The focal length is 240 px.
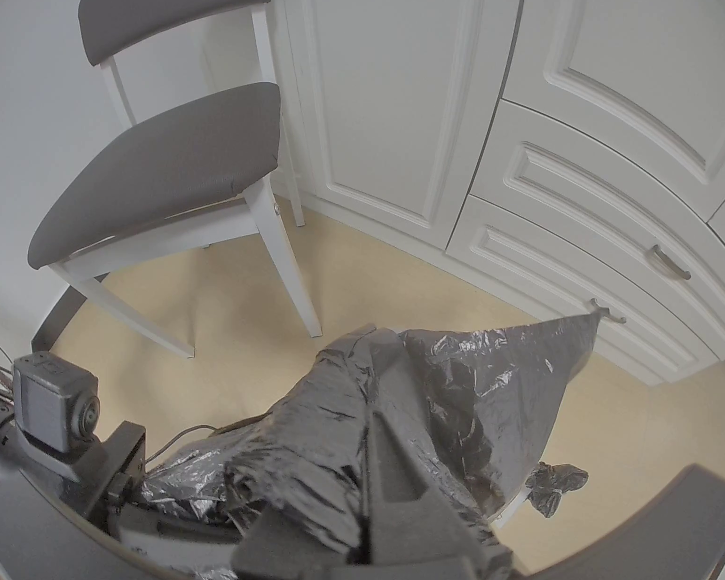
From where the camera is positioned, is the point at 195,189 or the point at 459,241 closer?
the point at 195,189

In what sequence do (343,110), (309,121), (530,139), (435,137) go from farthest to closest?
1. (309,121)
2. (343,110)
3. (435,137)
4. (530,139)

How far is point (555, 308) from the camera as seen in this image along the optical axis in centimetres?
49.7

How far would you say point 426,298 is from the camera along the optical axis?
2.026 ft

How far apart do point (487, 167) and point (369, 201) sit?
305 millimetres

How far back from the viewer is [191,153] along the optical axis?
20.7 cm

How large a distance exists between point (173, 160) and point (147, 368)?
0.596 m

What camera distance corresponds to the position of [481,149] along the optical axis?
349mm

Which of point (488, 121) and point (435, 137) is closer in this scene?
point (488, 121)

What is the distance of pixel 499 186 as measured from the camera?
379mm

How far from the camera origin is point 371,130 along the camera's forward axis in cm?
43.2

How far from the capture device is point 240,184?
7.26 inches

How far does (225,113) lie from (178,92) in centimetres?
52.4

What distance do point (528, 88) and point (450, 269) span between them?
0.457m

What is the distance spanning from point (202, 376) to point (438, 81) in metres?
0.763

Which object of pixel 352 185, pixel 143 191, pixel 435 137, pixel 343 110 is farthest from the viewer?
pixel 352 185

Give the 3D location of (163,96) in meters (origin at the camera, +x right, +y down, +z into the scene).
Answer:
(-0.574, -0.560, 0.445)

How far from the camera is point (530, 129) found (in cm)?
27.7

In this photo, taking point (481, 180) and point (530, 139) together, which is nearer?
point (530, 139)

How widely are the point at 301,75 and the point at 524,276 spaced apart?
65.0cm

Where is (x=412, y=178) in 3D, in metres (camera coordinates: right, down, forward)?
(0.106, -0.231, 0.474)

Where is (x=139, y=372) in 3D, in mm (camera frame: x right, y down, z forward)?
(-604, 232, 491)

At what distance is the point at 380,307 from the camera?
60.4 cm
